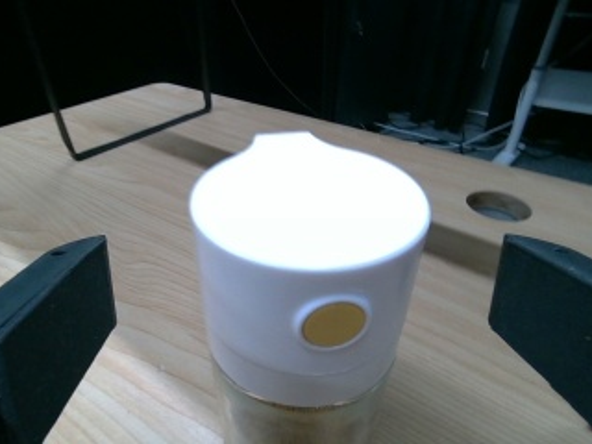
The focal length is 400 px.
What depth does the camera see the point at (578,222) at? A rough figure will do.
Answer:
29 centimeters
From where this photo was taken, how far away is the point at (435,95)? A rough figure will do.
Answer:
213 centimeters
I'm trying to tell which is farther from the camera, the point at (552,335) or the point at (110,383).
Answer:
the point at (110,383)
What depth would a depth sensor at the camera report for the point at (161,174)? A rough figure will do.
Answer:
32 centimeters
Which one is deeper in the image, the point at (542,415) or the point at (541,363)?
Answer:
the point at (542,415)
